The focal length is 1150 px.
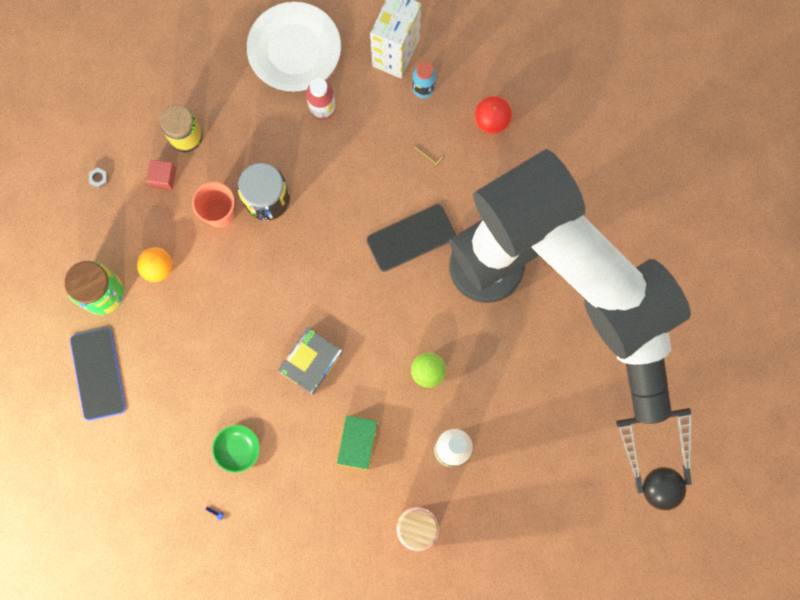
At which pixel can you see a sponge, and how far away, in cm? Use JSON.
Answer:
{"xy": [357, 442], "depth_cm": 204.3}

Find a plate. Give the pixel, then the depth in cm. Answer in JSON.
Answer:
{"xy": [293, 46], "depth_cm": 219.9}

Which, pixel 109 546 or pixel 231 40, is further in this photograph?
pixel 231 40

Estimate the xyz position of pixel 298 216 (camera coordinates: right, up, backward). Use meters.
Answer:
(-0.189, 0.155, -2.149)

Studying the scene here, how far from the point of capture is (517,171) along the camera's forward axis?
5.055 feet

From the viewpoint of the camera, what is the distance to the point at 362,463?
203.7cm

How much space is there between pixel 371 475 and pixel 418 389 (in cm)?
17.6

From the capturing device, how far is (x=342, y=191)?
2.157 metres

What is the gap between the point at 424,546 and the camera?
1.926m

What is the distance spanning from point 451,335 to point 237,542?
1.749 ft

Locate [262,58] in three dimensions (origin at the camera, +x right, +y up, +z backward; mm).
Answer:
(-261, 458, -2189)

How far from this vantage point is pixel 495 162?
85.27 inches

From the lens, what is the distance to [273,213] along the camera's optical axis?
2102mm

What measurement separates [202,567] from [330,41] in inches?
39.36

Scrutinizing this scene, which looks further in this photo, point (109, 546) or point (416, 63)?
point (416, 63)

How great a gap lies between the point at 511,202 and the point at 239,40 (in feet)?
2.967

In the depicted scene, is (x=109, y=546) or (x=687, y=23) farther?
(x=687, y=23)

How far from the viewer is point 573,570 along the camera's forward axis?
204.3 centimetres

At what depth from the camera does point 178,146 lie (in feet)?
6.984
